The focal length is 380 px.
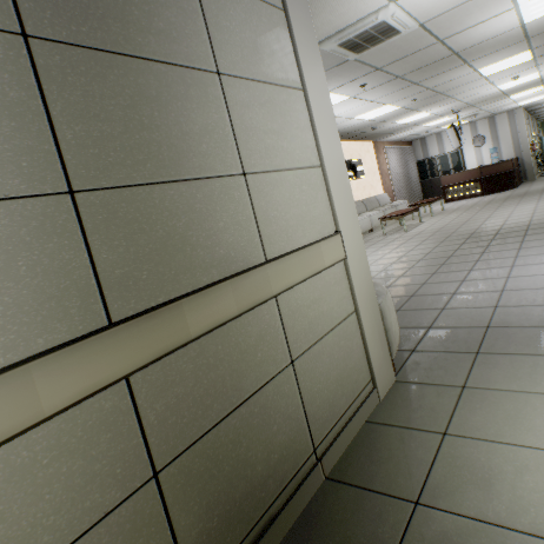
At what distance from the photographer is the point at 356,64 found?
5442 mm

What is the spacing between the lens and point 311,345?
2.10 metres

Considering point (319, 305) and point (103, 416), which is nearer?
point (103, 416)

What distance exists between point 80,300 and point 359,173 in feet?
45.0

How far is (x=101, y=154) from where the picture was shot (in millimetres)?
1293

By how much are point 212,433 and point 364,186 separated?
13.7 metres

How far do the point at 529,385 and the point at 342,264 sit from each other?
136 centimetres

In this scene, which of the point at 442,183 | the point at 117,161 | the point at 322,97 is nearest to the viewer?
the point at 117,161

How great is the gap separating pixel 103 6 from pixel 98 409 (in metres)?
1.39

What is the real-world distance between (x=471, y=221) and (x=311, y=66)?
8.22 meters

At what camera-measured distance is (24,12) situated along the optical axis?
114 cm

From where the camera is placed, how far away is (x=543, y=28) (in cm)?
574

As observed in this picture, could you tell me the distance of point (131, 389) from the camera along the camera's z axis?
1315mm

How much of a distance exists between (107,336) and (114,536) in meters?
0.61

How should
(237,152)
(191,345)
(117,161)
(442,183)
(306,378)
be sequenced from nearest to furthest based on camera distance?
1. (117,161)
2. (191,345)
3. (237,152)
4. (306,378)
5. (442,183)

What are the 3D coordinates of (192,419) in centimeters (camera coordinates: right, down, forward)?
(-29, 55, 149)

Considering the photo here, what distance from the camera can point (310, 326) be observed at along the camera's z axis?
211 cm

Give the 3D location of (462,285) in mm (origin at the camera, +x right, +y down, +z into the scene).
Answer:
(2319, 155, 4476)

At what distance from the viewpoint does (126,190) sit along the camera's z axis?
1.35 m

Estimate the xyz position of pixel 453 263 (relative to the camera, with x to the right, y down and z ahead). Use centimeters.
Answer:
(279, -15, 561)

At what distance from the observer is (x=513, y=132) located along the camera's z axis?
1606 cm

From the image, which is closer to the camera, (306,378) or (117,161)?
(117,161)

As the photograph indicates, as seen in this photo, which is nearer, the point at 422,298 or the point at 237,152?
the point at 237,152
